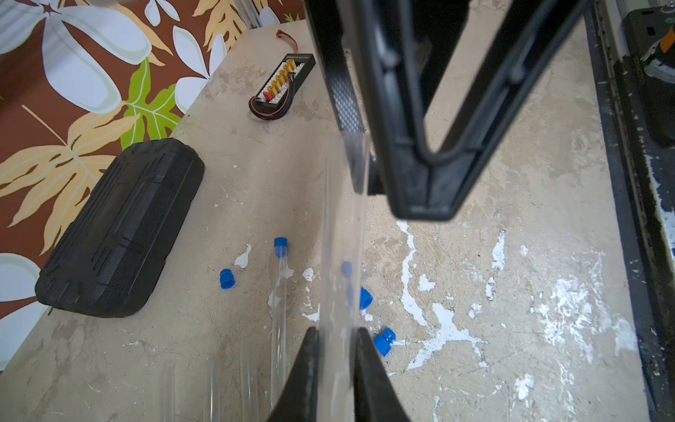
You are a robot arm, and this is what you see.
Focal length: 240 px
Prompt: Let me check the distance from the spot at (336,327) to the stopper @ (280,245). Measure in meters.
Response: About 0.219 m

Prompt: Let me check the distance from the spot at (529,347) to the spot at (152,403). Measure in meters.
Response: About 0.382 m

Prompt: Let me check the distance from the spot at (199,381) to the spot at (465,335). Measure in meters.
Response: About 0.278 m

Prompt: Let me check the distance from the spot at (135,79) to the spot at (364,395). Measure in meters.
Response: About 0.632 m

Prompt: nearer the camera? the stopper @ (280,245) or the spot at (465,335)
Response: The spot at (465,335)

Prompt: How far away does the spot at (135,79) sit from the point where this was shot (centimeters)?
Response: About 46.1 cm

